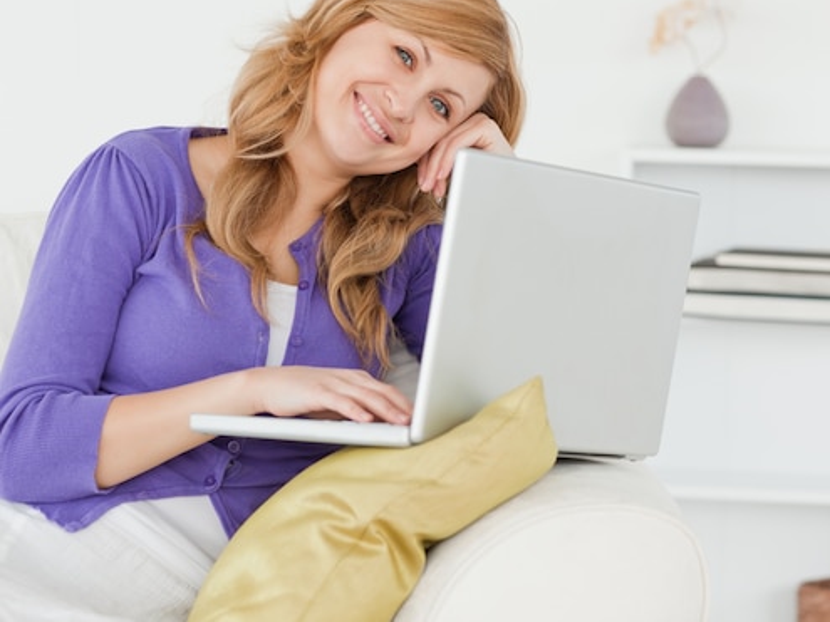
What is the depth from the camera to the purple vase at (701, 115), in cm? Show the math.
Opposite edges: (698, 73), (698, 147)
Actual size across the line of sight ≈ 15.3 cm
Size in the image = 147 - 73 = 74 px
Focal length ≈ 1530 px
Depth = focal length * actual size / size in the image = 1530 * 15.3 / 74 = 316.3 cm
